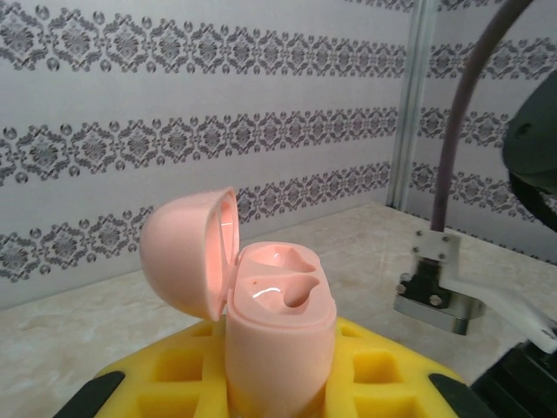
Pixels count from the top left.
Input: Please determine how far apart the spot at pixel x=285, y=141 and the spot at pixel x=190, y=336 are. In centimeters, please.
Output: 60.7 cm
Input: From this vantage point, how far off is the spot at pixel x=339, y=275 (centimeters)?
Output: 55.1 cm
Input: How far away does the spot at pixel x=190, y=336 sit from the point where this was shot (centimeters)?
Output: 7.5 cm
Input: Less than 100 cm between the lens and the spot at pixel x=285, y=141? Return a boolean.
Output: true
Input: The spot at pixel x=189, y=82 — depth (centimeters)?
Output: 51.9 cm
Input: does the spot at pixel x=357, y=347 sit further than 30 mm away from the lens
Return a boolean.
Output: true
